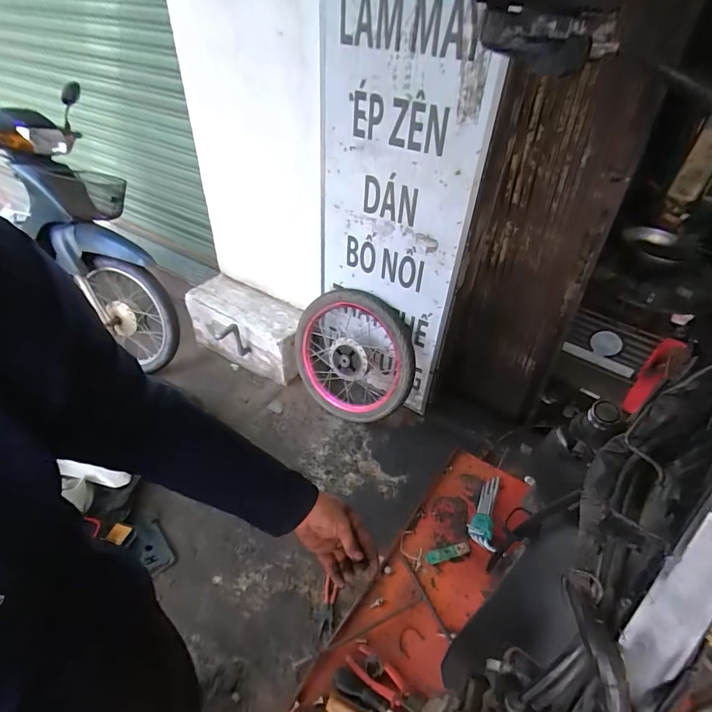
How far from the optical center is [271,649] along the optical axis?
1154 mm

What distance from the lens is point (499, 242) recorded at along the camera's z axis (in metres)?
1.435

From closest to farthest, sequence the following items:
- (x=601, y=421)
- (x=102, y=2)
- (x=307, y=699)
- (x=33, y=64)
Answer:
(x=601, y=421)
(x=307, y=699)
(x=102, y=2)
(x=33, y=64)

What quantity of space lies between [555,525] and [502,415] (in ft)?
4.918

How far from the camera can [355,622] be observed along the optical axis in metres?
0.821

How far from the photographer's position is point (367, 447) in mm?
1696

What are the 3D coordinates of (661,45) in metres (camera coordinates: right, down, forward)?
(0.675, -0.685, 0.918)

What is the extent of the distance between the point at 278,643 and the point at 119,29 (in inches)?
86.95

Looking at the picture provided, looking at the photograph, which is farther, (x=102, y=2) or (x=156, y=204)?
(x=156, y=204)

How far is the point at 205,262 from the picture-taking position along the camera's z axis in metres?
2.210

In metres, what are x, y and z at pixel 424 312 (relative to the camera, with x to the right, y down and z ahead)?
(0.243, -0.156, 1.475)

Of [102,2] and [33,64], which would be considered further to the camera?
[33,64]

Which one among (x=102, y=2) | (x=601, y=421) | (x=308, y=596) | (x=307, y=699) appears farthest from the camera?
(x=102, y=2)

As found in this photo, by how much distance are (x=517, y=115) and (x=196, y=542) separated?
161.8cm

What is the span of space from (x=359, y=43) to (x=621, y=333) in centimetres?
140.1

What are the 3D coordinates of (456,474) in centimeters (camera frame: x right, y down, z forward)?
(26.4, 31.1, 109.4)

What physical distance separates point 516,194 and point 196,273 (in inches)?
67.33

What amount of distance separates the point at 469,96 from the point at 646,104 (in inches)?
17.58

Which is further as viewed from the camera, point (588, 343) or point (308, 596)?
point (588, 343)

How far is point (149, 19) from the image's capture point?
56.94 inches

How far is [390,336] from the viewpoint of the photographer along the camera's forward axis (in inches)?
61.20

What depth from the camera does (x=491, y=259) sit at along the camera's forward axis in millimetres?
1465

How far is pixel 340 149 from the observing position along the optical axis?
1268 millimetres
